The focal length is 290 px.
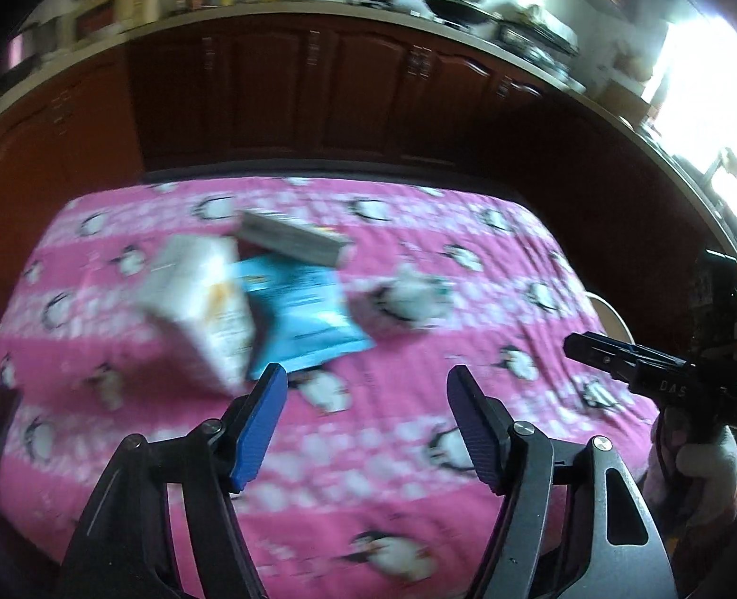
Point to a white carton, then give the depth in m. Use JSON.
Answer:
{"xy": [205, 303], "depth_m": 0.118}

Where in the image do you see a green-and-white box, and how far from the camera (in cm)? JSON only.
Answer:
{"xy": [290, 239], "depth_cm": 24.0}

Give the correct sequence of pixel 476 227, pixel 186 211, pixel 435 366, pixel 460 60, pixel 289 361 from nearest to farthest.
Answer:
1. pixel 289 361
2. pixel 435 366
3. pixel 186 211
4. pixel 476 227
5. pixel 460 60

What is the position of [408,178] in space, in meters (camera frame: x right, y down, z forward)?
(0.197, -0.597, 1.352)

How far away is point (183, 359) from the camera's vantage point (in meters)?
0.14

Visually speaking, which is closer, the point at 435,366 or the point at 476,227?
the point at 435,366

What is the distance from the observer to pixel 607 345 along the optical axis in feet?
0.48

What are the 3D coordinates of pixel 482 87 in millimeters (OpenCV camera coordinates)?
(503, -938, 969)

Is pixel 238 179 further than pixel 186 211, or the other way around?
pixel 238 179

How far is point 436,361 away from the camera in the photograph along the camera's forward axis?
247 millimetres

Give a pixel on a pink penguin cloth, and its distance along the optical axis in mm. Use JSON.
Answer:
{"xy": [418, 322], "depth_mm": 265}

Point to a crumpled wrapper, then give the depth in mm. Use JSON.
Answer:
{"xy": [409, 298], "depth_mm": 250}

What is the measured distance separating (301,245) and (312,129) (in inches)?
42.13

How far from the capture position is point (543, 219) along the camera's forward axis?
1329 mm

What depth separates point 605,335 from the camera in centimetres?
31.1

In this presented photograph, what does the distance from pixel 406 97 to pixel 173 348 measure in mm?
1256

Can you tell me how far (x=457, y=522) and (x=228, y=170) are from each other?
1.35m

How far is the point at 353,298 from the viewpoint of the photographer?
268 mm

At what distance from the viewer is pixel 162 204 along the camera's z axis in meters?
0.29

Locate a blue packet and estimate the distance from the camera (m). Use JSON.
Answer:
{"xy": [304, 317], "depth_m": 0.198}

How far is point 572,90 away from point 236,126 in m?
1.58

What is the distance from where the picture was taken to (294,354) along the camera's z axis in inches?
7.67
